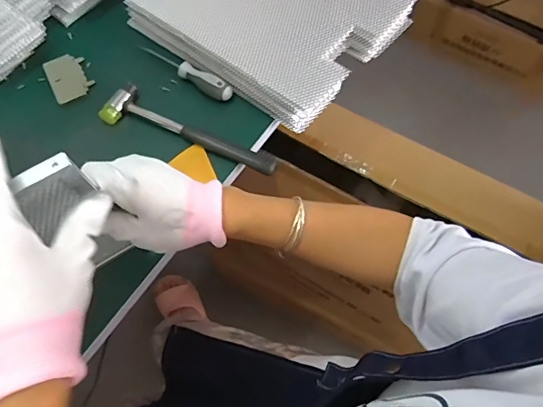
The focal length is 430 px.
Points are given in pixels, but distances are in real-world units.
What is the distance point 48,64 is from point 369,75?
1.541 m

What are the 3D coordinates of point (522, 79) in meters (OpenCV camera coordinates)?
(0.869, -0.430, 1.504)

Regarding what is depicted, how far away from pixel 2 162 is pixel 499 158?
7.153 ft

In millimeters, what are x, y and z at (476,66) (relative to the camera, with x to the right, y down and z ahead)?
(730, -492, 1546)

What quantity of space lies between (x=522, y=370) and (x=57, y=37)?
0.708 metres

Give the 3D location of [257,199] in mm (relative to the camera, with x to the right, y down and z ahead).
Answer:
(-13, -3, 384)

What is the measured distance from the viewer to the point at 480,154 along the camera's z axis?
2.066 metres

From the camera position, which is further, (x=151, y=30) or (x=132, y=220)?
(x=151, y=30)

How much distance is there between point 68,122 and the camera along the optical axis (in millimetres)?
569

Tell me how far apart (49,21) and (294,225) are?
550 millimetres

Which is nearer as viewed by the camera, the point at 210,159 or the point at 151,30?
the point at 210,159

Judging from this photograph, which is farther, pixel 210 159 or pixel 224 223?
pixel 210 159

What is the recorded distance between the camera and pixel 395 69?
1818 mm

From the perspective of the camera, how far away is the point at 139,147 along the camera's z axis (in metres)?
0.564

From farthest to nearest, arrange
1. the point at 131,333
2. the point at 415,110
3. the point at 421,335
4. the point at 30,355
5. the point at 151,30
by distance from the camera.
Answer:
the point at 415,110, the point at 131,333, the point at 151,30, the point at 421,335, the point at 30,355

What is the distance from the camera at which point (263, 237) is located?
1.218ft

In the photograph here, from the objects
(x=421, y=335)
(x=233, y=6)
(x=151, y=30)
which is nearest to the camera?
(x=421, y=335)

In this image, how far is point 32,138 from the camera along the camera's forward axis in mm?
556

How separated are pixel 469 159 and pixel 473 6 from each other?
2.880 feet

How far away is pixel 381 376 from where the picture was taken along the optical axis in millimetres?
338

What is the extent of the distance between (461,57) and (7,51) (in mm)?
1471

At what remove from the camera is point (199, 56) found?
0.583 metres

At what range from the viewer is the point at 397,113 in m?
2.060
